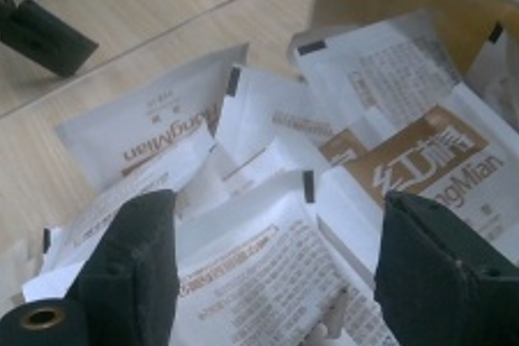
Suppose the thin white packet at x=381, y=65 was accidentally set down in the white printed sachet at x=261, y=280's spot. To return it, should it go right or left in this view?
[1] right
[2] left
[1] right

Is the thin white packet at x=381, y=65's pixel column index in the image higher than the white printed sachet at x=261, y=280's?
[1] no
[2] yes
[2] yes

